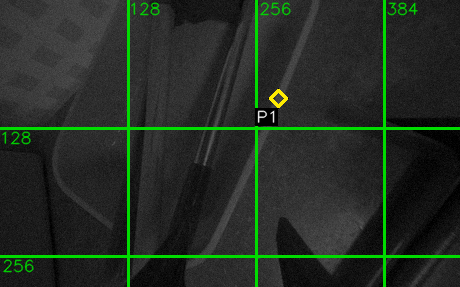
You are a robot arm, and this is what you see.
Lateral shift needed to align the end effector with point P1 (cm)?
Right: 4.9 centimeters.

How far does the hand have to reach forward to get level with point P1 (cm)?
About 10.5 centimeters.

